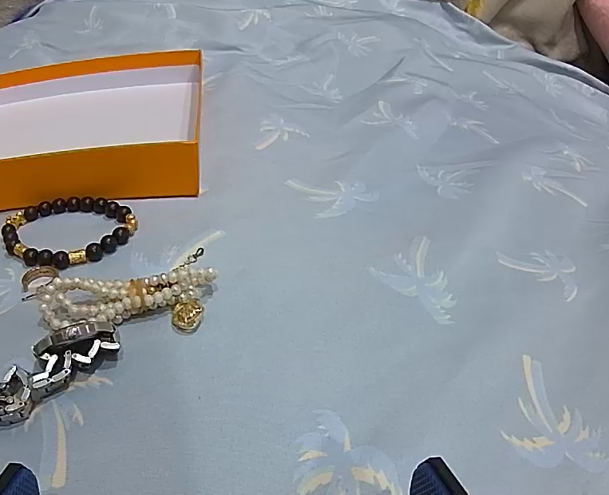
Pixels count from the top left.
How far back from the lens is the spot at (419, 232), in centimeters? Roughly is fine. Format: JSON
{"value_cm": 25}
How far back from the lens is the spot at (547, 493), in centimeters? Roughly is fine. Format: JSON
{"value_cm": 14}
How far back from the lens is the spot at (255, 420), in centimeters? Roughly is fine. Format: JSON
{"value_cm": 15}
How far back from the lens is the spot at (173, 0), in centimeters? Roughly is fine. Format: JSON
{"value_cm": 52}
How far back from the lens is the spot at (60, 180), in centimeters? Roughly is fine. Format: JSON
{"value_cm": 24}
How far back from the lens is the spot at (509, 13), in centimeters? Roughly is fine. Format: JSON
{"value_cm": 61}
